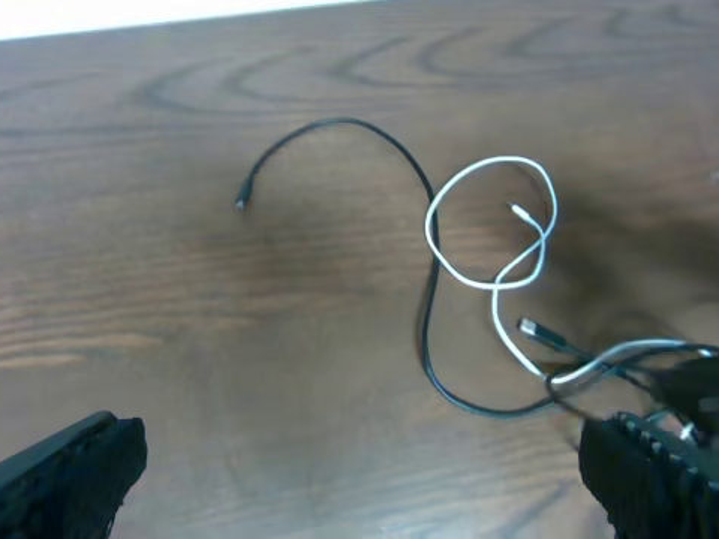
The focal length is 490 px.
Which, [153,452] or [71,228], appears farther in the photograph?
[71,228]

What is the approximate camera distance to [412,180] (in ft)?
1.515

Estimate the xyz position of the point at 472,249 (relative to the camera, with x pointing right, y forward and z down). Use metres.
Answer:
(0.102, 0.438, -0.018)

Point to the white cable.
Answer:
(498, 285)

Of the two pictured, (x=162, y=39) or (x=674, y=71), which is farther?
(x=674, y=71)

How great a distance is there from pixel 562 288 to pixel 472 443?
0.161 meters

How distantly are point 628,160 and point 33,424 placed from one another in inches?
22.69

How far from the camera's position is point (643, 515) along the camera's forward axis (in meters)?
0.074

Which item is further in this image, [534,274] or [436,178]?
[436,178]

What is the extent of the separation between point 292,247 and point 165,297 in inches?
4.39

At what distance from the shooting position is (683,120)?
1.714 ft

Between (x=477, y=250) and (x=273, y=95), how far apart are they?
0.254 meters

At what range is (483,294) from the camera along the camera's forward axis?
0.421 meters

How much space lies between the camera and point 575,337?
41.2 cm

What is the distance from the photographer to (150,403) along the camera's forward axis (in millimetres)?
364

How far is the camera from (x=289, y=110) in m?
0.483

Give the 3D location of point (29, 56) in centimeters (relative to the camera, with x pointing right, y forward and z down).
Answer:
(-32.9, 48.4, -21.2)

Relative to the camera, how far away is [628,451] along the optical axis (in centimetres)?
7.7
